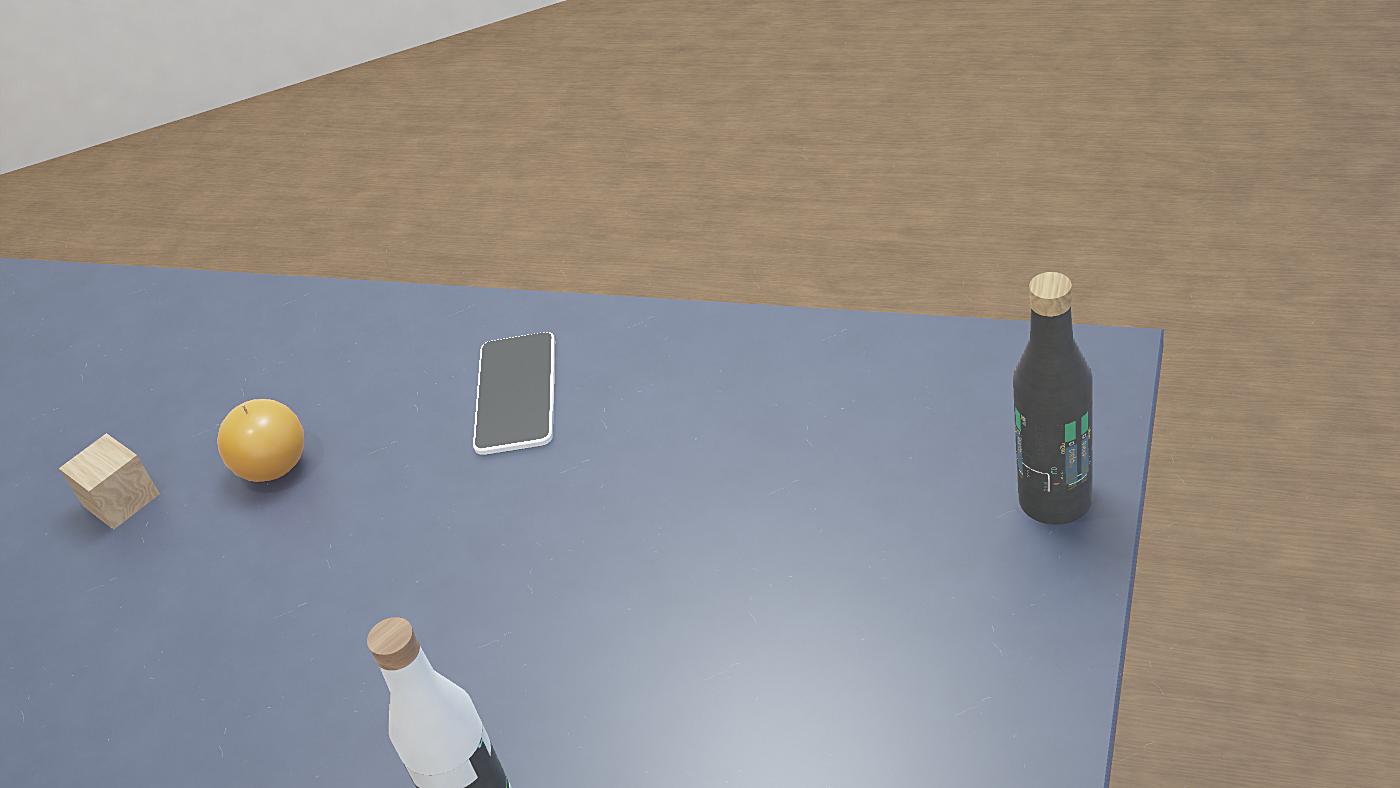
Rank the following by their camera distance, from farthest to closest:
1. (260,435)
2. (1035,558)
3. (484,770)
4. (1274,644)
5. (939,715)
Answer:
(1274,644), (260,435), (1035,558), (939,715), (484,770)

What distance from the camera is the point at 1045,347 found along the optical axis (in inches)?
46.26

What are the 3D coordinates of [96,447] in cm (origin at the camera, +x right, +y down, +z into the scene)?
(-56.7, 5.0, 148.2)

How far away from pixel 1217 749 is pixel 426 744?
117.2 cm

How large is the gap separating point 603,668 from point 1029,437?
1.258 feet

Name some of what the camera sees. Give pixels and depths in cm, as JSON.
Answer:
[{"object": "bottle", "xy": [1053, 410], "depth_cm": 119.8}, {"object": "cube", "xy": [109, 481], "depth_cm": 145.2}]

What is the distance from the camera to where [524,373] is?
152.3 cm

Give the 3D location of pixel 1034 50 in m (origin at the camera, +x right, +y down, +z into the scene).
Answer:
(0.641, -0.658, 3.023)

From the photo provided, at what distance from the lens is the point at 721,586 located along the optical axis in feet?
4.268

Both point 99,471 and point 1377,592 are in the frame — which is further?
point 1377,592

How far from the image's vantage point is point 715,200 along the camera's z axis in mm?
2851

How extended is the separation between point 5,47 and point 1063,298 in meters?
2.706

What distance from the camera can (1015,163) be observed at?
2.779 metres

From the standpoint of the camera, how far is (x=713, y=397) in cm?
146.6

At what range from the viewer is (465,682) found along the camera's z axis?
4.181 feet

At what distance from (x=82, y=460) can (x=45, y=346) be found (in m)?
0.288

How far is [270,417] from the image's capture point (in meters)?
1.449

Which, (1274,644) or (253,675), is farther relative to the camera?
(1274,644)
